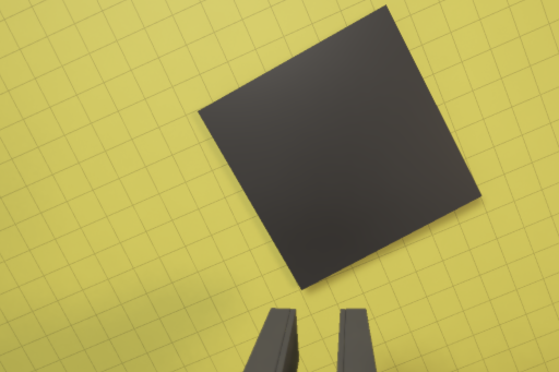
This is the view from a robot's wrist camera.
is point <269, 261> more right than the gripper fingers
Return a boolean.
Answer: false
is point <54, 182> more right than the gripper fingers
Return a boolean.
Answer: false
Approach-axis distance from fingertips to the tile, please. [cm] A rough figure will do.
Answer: 6
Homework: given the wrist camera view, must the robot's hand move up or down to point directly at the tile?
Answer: up
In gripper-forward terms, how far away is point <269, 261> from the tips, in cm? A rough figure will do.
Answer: 6
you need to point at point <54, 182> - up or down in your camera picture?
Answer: up
